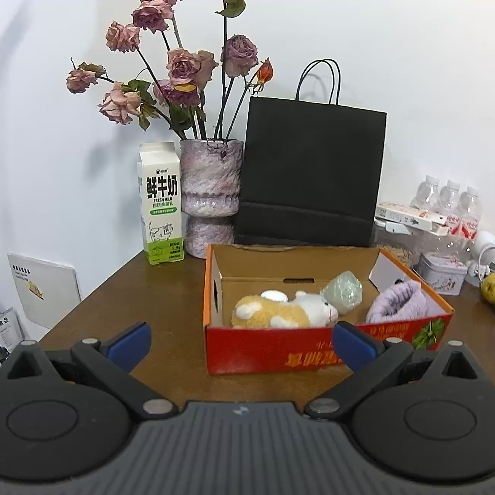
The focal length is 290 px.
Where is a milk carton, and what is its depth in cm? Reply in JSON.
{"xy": [157, 162], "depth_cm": 48.4}
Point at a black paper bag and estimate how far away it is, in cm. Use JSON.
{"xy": [312, 160], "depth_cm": 47.7}
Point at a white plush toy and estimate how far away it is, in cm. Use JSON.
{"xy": [310, 310], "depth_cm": 34.2}
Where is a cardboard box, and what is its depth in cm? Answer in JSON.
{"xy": [238, 272], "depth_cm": 49.9}
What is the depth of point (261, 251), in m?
0.486
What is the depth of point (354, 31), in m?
0.439
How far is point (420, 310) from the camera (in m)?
0.323
